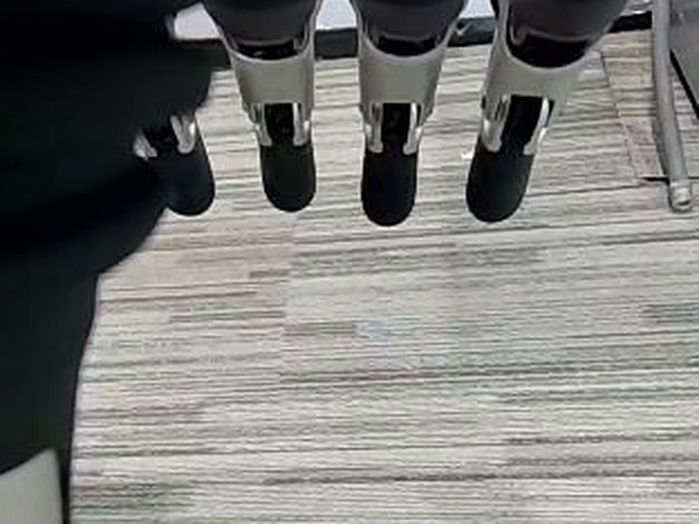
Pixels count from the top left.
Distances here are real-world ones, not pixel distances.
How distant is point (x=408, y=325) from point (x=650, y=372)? 254 mm
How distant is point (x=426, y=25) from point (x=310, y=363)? 666 mm
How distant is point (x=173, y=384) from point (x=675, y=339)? 540 mm
